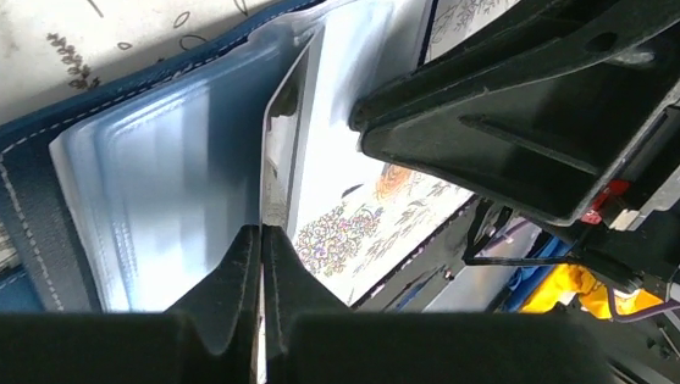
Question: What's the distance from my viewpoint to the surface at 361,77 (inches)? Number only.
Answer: 7.5

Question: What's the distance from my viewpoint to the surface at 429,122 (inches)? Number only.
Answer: 7.1

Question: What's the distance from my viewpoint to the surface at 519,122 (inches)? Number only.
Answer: 7.2

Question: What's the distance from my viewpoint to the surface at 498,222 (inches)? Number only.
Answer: 19.9

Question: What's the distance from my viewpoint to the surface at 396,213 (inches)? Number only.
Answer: 12.4

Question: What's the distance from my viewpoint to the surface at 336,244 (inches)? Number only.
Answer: 10.6

